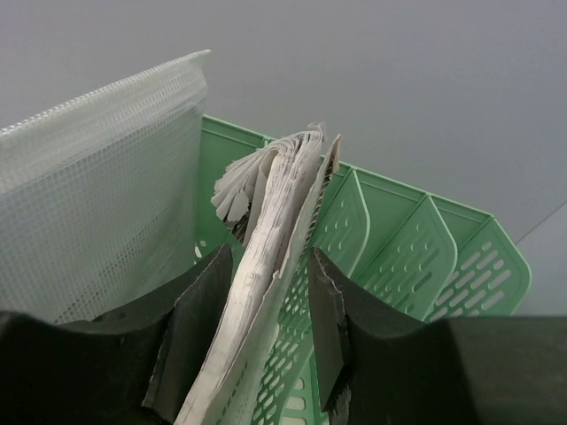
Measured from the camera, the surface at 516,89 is 343 mm away.
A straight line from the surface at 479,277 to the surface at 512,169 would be 144 mm long.
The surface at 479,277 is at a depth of 335 mm.
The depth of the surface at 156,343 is 66 mm.
